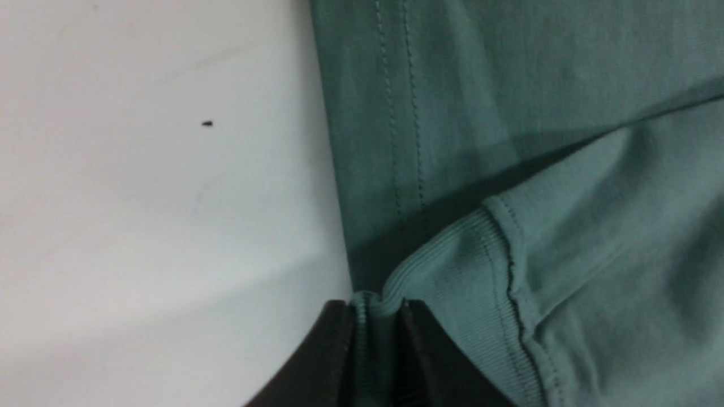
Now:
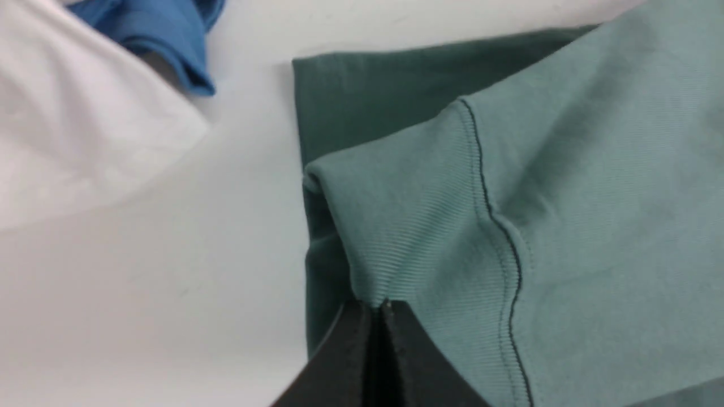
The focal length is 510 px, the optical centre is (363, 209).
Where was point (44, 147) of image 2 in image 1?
out of view
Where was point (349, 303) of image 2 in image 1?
on the gripper
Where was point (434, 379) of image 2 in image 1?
on the gripper
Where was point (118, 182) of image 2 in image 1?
out of view
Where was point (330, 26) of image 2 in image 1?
out of view
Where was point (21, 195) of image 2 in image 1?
out of view
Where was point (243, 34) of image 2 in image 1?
out of view
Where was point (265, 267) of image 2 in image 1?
out of view
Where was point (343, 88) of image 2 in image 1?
out of view
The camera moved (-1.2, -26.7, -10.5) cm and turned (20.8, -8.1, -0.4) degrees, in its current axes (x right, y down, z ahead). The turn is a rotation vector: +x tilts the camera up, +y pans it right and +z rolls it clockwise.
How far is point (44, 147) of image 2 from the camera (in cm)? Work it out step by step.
Match in image 1: out of view, so can't triangulate
Estimated depth: about 23.2 cm
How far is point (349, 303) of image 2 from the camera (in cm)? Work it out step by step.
Match in image 1: it moves with the camera, so can't triangulate
Estimated depth: about 11.2 cm
